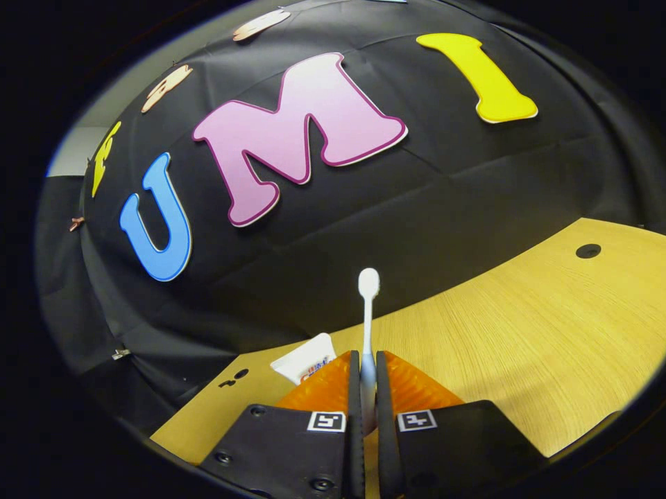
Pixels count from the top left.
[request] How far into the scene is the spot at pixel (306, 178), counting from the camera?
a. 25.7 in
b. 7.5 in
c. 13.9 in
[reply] c
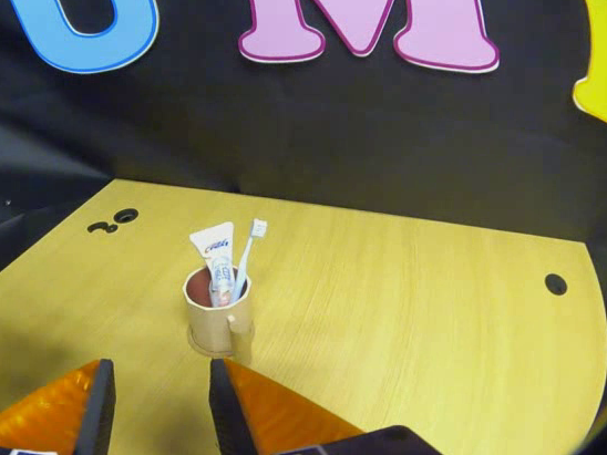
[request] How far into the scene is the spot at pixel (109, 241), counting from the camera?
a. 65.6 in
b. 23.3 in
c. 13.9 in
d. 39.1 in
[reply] b
